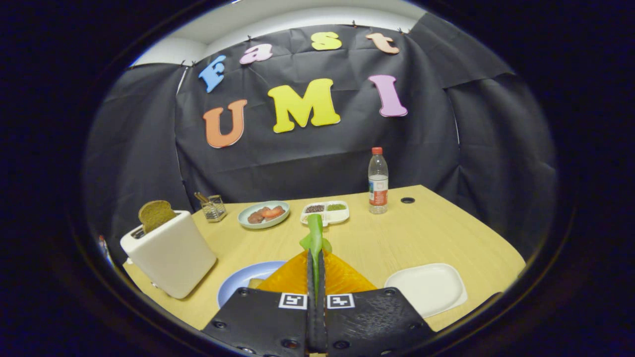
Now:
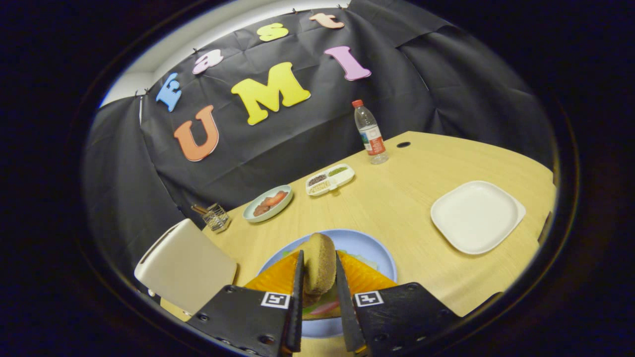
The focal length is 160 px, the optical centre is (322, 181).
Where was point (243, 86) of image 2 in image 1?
[280, 91]
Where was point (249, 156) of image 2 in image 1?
[264, 162]
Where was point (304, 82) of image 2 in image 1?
[338, 104]
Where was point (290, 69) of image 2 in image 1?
[329, 87]
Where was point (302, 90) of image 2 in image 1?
[333, 113]
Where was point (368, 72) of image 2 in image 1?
[404, 111]
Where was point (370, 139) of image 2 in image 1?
[375, 190]
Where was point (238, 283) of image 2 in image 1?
[209, 277]
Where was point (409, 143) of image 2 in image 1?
[413, 199]
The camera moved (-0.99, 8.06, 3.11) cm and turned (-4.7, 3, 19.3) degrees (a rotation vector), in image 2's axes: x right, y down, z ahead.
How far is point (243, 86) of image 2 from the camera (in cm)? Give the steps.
In image 1: (280, 91)
Lens distortion: too large to triangulate
Estimated depth ≈ 62.3 cm
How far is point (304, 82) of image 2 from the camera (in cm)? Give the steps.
In image 1: (338, 104)
Lens distortion: too large to triangulate
Estimated depth ≈ 66.2 cm
